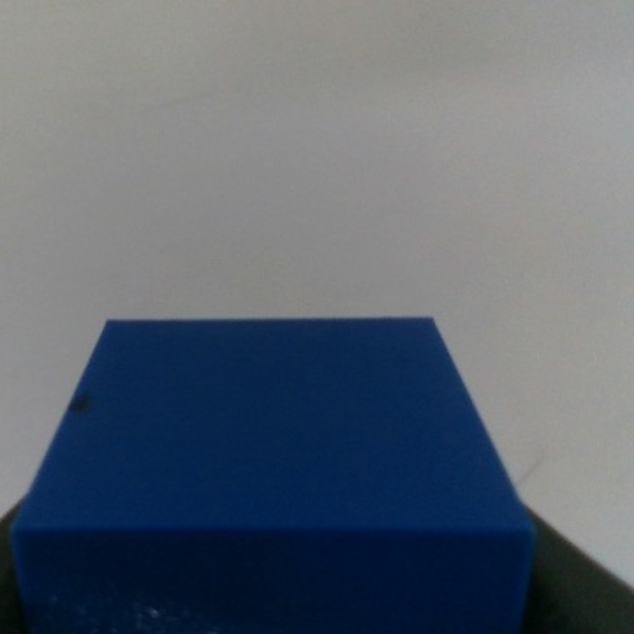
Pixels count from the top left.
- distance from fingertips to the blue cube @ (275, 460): 0.019 meters
